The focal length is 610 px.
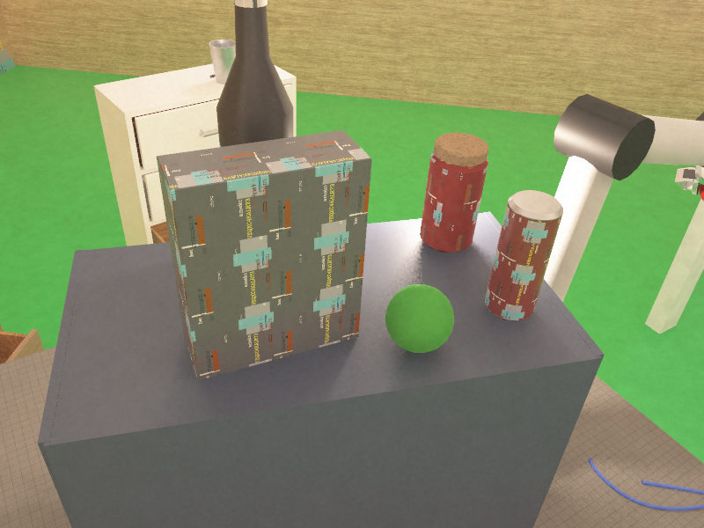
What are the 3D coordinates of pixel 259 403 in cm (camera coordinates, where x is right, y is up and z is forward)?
(-8.3, -12.4, 54.3)

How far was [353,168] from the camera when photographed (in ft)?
1.631

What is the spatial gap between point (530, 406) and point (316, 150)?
13.62 inches

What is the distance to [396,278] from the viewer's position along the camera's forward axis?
27.56 inches

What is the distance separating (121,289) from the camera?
0.659 metres

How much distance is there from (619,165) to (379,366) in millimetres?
433

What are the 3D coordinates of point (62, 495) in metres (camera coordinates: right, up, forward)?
(-0.258, -0.206, 0.543)

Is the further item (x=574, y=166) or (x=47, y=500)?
(x=47, y=500)

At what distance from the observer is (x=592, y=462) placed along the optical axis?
1.058m

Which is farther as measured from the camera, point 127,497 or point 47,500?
point 47,500

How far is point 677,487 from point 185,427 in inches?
34.83

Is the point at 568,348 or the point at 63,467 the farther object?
the point at 568,348

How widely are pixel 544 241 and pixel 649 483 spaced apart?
26.47 inches

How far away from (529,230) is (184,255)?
317 millimetres

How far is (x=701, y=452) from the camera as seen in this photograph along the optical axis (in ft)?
6.044

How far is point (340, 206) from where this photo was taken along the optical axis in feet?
1.685

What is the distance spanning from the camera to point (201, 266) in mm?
490

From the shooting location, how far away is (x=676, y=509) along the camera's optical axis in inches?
39.09

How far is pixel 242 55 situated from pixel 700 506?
995mm

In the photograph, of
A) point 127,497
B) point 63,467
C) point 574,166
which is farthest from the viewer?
point 574,166

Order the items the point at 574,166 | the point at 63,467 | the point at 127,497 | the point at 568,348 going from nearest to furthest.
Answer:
the point at 63,467 → the point at 127,497 → the point at 568,348 → the point at 574,166

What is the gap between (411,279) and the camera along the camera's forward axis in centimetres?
70.0

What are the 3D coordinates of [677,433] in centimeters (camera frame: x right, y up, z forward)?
(101.1, -52.7, 189.7)
